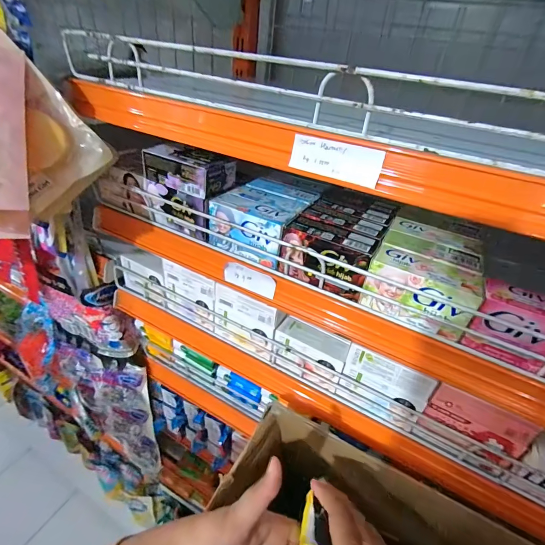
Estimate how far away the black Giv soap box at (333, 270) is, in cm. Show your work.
Edges: (281, 246), (363, 282)
Real size ≈ 9.3 cm
Size in the image = √((363 - 281)² + (282 - 246)²) = 90 px
Focal length ≈ 320 px
Depth = focal length · real size / size in the image = 320 · 9.3 / 90 = 33.1 cm
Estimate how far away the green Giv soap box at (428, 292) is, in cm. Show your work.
Edges: (368, 269), (478, 308)
Real size ≈ 10.9 cm
Size in the image = √((478 - 368)² + (308 - 269)²) = 117 px
Depth = focal length · real size / size in the image = 320 · 10.9 / 117 = 29.8 cm
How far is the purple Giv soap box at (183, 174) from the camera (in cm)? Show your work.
Edges: (143, 162), (235, 180)
Real size ≈ 11.0 cm
Size in the image = √((235 - 143)² + (180 - 162)²) = 94 px
Depth = focal length · real size / size in the image = 320 · 11.0 / 94 = 37.4 cm
